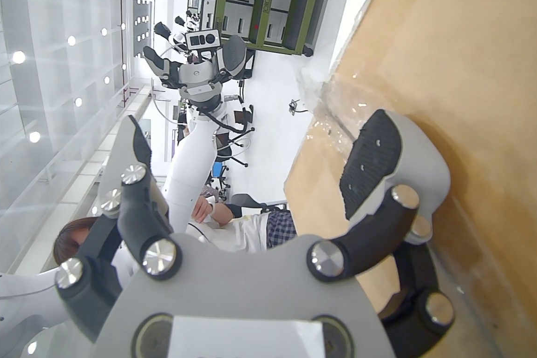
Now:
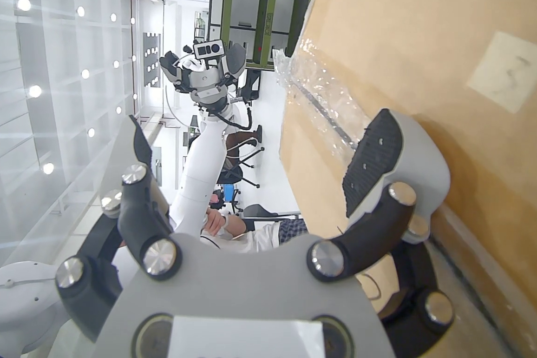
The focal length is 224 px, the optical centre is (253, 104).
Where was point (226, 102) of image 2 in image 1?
[219, 100]
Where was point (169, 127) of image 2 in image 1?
[159, 100]
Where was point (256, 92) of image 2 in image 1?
[249, 71]
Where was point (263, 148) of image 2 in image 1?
[253, 128]
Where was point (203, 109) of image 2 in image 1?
[193, 107]
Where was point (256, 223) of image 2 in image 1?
[243, 209]
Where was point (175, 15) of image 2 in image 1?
out of view
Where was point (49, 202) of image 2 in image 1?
[36, 172]
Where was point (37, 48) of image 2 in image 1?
[20, 11]
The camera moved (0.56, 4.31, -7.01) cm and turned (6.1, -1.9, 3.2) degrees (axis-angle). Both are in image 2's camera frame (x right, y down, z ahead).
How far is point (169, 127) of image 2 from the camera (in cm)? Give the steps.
Match in image 1: (159, 100)
Lens distortion: small
With the camera's turn undone = (159, 100) rotated by (-6.1, 1.9, -3.2) degrees = (168, 129)
Shift in y = 129 - 127 = 2 px, too small to triangulate
Depth ~ 607.2 cm
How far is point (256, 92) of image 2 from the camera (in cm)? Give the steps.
Match in image 1: (249, 71)
Lens distortion: small
With the camera's turn undone = (249, 71) rotated by (-6.1, 1.9, -3.2) degrees = (255, 95)
Shift in y = 95 - 92 = 3 px, too small to triangulate
Depth ~ 339.0 cm
